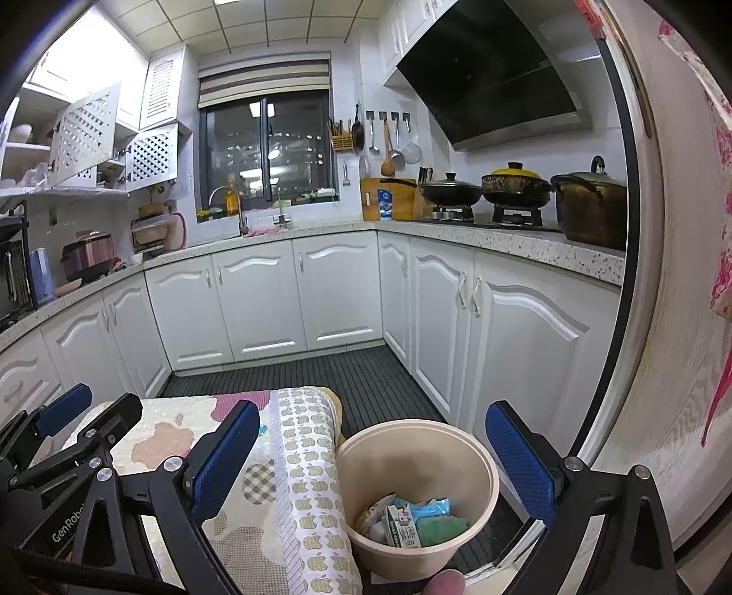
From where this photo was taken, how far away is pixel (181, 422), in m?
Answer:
0.396 m
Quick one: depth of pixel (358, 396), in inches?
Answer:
51.1 in
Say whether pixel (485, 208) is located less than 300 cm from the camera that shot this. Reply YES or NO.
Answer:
YES
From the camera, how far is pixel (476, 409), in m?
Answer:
0.789 m
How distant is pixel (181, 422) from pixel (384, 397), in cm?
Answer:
97.6 cm
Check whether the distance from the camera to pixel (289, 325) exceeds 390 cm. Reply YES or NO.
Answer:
NO
